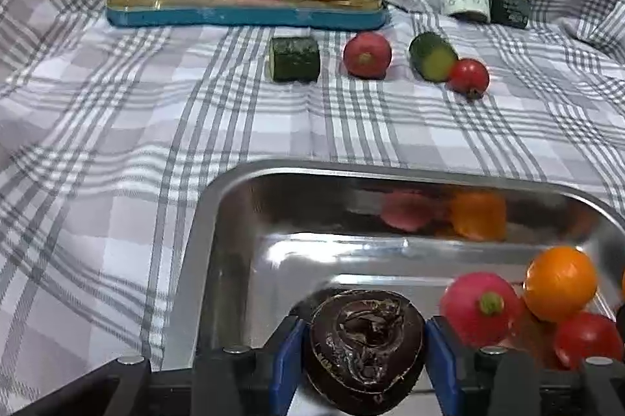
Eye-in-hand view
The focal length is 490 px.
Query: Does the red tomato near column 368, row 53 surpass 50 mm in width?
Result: no
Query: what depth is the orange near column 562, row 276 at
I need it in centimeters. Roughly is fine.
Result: approx. 23 cm
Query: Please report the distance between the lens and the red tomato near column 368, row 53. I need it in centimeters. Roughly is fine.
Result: approx. 38 cm
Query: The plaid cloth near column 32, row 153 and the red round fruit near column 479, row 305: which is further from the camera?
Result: the plaid cloth
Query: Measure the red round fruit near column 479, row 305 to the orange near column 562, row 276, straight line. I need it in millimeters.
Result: approx. 57 mm
